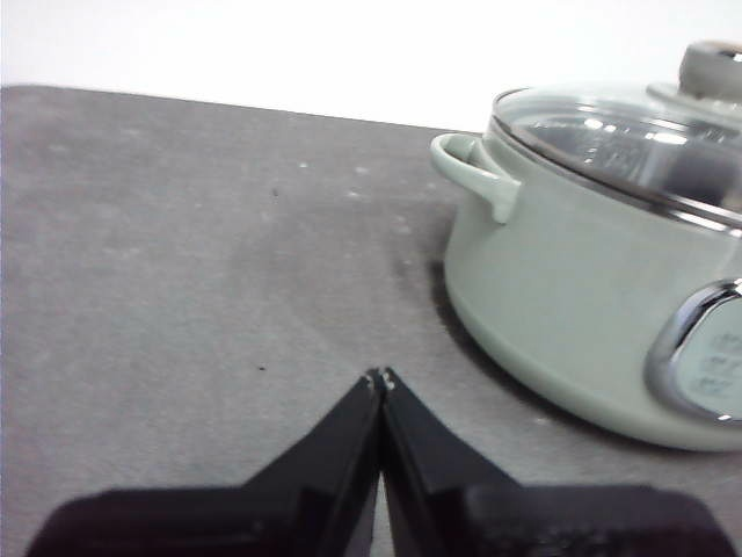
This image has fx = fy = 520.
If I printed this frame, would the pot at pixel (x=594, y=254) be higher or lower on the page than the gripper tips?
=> In the frame, the pot at pixel (x=594, y=254) appears higher than the gripper tips.
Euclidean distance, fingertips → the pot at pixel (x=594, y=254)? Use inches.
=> Distance is 6.3 in.
